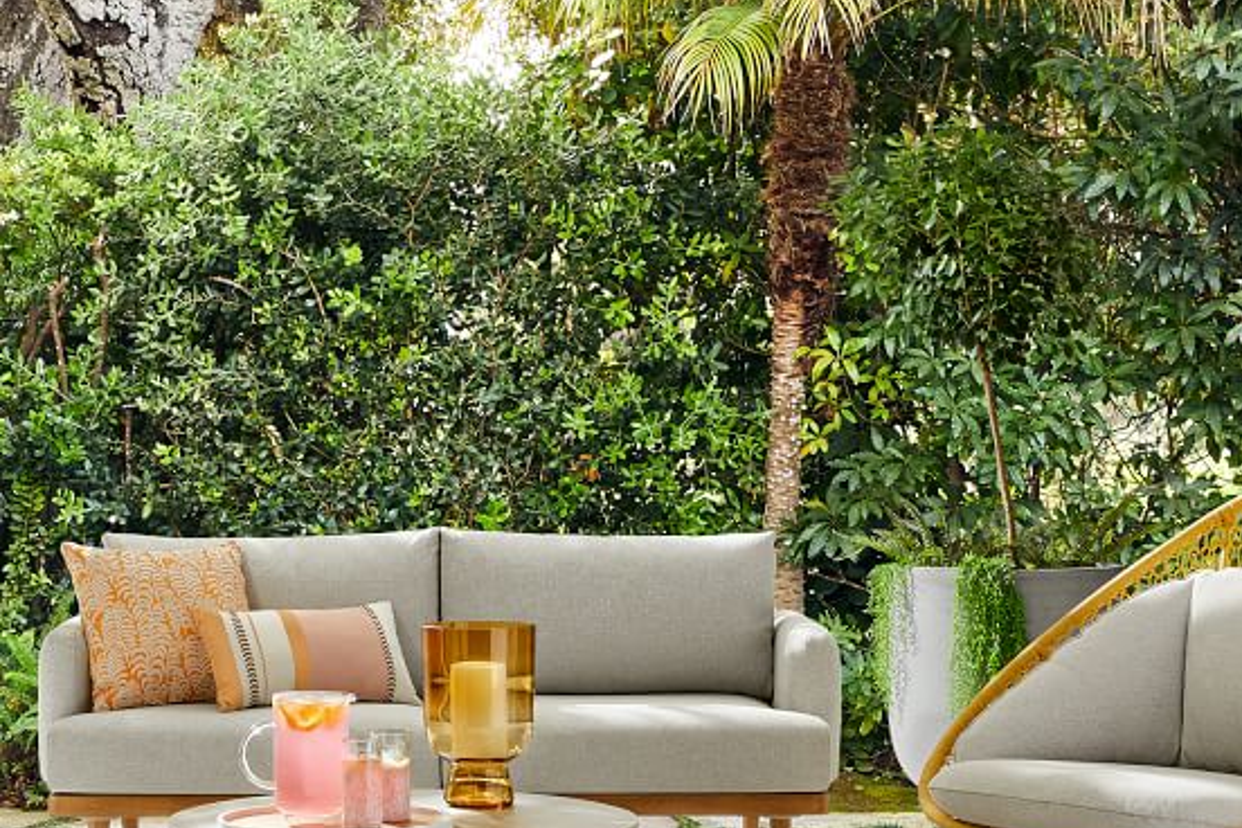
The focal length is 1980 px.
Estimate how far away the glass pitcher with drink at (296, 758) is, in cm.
326.6
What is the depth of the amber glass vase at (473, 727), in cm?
344.1
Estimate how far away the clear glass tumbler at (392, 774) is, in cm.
320.2
